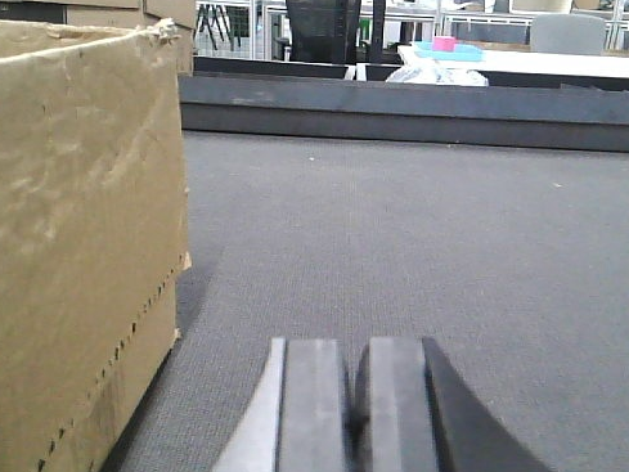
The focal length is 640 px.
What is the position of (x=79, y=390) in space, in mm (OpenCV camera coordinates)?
(-85, 56, 239)

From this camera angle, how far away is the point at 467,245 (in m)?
0.601

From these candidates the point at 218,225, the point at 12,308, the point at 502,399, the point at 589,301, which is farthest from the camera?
the point at 218,225

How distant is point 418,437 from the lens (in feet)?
0.286

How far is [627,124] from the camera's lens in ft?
3.044

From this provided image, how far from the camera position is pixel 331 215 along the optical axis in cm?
66.6

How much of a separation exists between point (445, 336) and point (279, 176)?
0.381 meters

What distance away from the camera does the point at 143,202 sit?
0.268 meters

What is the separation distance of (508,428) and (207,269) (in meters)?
0.269

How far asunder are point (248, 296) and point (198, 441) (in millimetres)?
184

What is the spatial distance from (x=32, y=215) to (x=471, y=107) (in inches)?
32.27

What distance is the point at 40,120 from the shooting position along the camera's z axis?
0.233 m

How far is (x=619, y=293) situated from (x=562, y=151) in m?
0.465

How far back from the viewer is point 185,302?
48.6cm

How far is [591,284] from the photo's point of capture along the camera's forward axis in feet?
1.728

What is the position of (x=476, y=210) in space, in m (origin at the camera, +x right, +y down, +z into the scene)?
(0.177, -0.028, 0.685)

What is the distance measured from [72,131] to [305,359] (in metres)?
0.189

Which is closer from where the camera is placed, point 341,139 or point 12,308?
point 12,308

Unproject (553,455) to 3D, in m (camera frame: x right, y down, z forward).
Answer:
(0.128, 0.118, 0.340)

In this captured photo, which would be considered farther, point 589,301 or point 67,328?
point 589,301

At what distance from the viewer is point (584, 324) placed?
0.464 meters

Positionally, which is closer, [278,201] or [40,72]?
[40,72]

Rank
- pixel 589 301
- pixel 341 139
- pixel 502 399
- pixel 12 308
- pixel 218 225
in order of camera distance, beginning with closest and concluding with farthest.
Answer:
pixel 12 308 < pixel 502 399 < pixel 589 301 < pixel 218 225 < pixel 341 139
